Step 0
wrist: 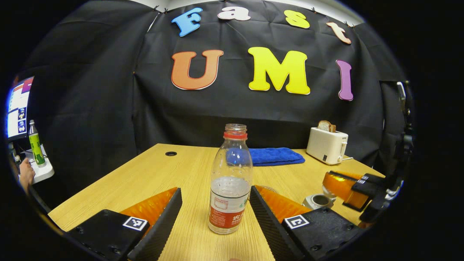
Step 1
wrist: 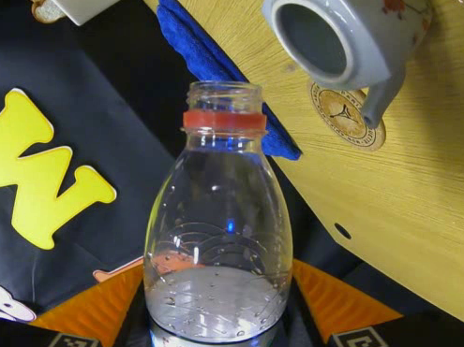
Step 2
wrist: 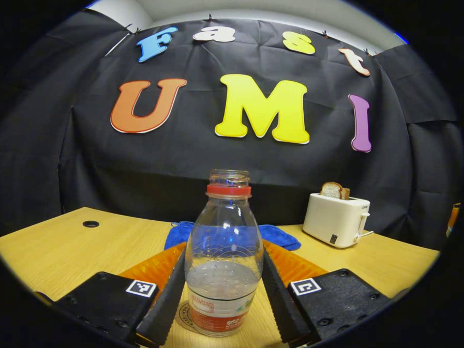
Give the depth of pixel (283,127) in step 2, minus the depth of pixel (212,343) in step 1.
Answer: 441 mm
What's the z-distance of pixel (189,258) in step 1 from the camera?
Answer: 92 mm
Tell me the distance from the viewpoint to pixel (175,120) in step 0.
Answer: 685 mm
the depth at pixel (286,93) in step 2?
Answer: 538 mm
